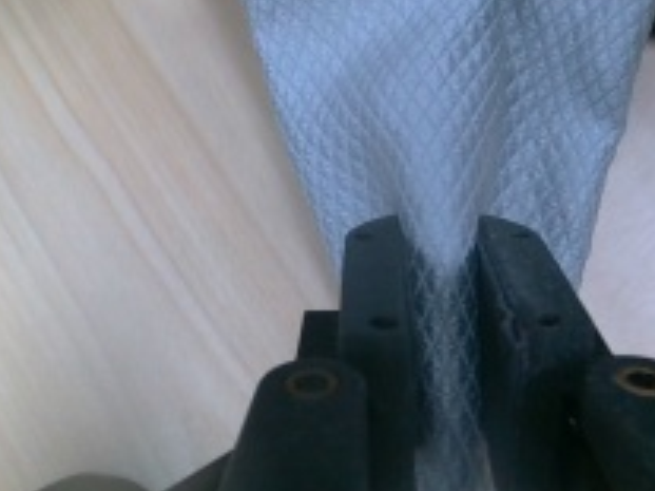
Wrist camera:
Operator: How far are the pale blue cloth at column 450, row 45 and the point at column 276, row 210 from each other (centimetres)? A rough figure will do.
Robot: Just about 7 centimetres.
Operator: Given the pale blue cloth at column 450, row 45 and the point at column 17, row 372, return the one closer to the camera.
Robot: That's the pale blue cloth at column 450, row 45.
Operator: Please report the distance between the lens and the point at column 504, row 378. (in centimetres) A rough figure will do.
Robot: Looks like 8 centimetres.
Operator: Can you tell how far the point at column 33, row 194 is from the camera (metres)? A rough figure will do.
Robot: 0.17 metres from the camera.
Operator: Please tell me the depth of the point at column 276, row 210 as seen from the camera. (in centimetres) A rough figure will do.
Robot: The depth is 16 centimetres.
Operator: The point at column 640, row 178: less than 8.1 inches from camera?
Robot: Yes
